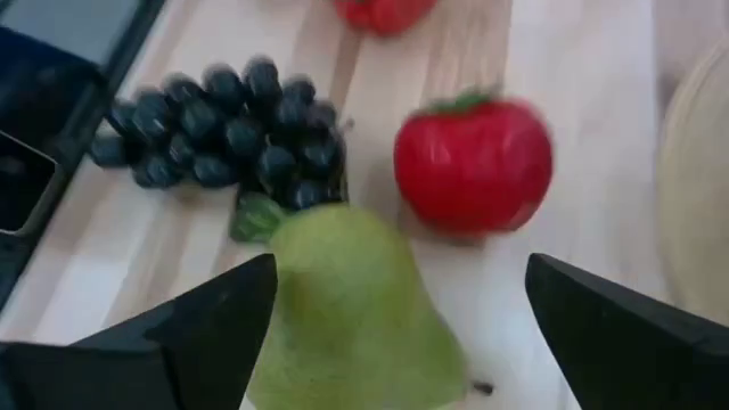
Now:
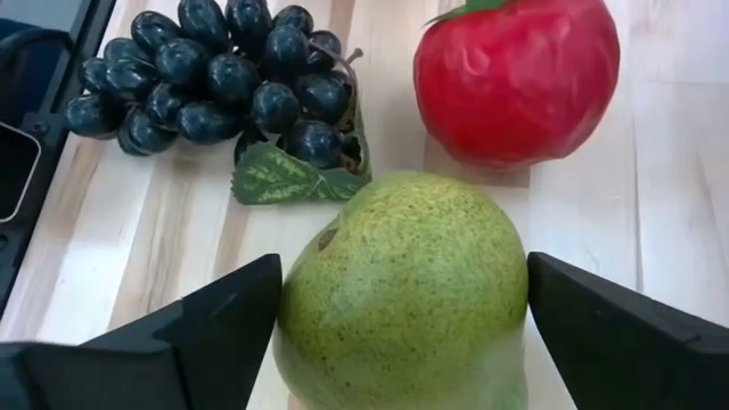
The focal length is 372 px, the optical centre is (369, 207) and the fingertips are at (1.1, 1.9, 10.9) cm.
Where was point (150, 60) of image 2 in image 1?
[175, 116]
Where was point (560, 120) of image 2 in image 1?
[505, 206]
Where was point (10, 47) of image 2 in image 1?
[54, 82]
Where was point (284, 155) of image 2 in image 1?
[277, 207]
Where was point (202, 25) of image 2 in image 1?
[222, 91]
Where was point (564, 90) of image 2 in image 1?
[507, 185]
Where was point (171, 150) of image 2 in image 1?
[178, 186]
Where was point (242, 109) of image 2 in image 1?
[246, 163]
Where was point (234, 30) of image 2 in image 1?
[249, 98]
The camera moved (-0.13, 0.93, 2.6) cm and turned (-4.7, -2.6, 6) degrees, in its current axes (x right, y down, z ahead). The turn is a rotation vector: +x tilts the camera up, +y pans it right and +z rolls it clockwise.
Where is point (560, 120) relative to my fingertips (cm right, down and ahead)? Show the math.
In image 1: (505, 206)
Lens distortion: small
With the camera's turn undone = (505, 206) rotated by (4.7, 2.6, -6) degrees = (523, 160)
Parallax in y = 160 - 120 = 40 px
Pixels from centre = 160 - 207 = -47 px
Depth = (focal length * move down - pixels from centre * move ahead) / parallax = (372 * 0.93 - (-47) * 2.6) / 40 = (345.96 - (-122.2)) / 40 = 468.16 / 40 = 11.7 cm
Right of the camera = (x - centre x) * depth / focal length = (560 - 369) * 11.7 / 372 = 6.0 cm
Down from the camera = (y - centre y) * depth / focal length = (120 - 207) * 11.7 / 372 = -2.7 cm
From the fingertips = (right, down, depth) - fingertips = (6.0, -2.7, 11.7) - (1.1, 1.9, 10.9) = (4.9, -4.6, 0.8) cm
If I closed now, would that point be between the fingertips? no
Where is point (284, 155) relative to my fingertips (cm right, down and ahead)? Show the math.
In image 1: (277, 207)
Lens distortion: small
With the camera's turn undone = (277, 207) rotated by (4.7, 2.6, -6) degrees = (293, 185)
Parallax in y = 185 - 155 = 30 px
Pixels from centre = 185 - 207 = -22 px
Depth = (focal length * move down - pixels from centre * move ahead) / parallax = (372 * 0.93 - (-22) * 2.6) / 30 = (345.96 - (-57.2)) / 30 = 403.16 / 30 = 13.4 cm
Right of the camera = (x - centre x) * depth / focal length = (284 - 369) * 13.4 / 372 = -3.1 cm
Down from the camera = (y - centre y) * depth / focal length = (155 - 207) * 13.4 / 372 = -1.9 cm
From the fingertips = (right, down, depth) - fingertips = (-3.1, -1.9, 13.4) - (1.1, 1.9, 10.9) = (-4.2, -3.8, 2.5) cm
If I closed now, would that point be between the fingertips? no
